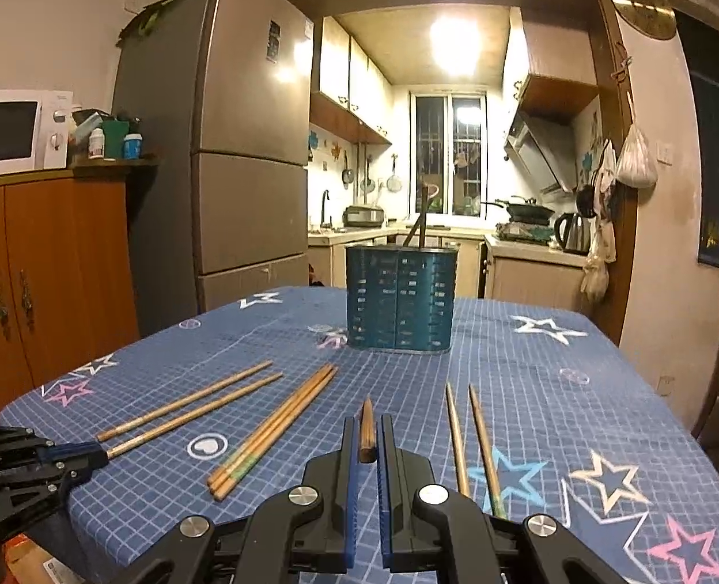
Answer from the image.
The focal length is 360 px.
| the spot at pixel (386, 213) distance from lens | 3.56 m |
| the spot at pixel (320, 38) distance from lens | 1.75 m |
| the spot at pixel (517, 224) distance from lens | 1.99 m |
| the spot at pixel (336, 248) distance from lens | 1.87 m |
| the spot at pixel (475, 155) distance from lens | 3.31 m |
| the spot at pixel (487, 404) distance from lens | 0.33 m |
